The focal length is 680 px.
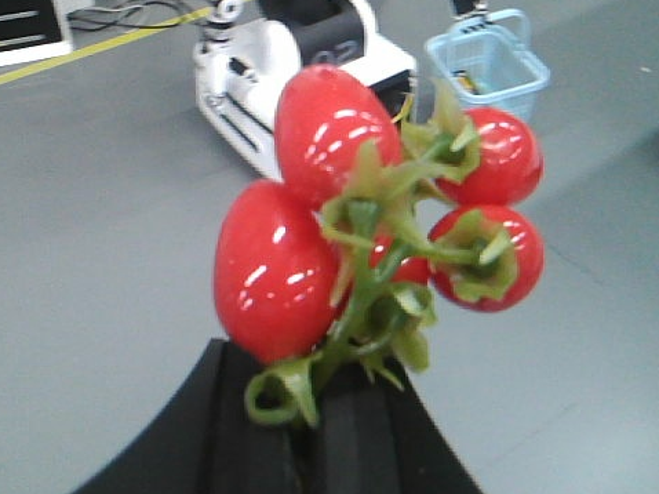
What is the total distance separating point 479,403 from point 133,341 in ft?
2.46

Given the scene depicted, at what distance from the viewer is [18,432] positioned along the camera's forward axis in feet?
4.52

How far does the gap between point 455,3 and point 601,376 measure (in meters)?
0.93

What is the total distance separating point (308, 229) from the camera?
10.9 cm

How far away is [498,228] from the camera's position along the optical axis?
11.8 cm

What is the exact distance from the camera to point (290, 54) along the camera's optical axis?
5.223 feet

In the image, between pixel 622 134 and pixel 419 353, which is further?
pixel 622 134

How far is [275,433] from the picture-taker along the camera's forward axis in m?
0.10

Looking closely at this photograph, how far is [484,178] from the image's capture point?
0.12m

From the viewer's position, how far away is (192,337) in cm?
152.4

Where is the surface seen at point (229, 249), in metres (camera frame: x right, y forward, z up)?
(-0.017, 0.112, 0.000)

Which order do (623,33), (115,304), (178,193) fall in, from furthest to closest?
(623,33) > (178,193) > (115,304)

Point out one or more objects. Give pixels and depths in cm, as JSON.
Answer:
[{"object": "basket", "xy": [488, 66], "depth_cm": 190.9}]

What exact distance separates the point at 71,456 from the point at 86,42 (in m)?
1.63

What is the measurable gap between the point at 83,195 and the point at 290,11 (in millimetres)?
764

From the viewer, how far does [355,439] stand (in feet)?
0.31

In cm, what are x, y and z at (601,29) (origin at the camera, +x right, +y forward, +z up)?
(91.0, 230.2, 72.9)

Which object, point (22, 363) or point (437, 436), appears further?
point (22, 363)
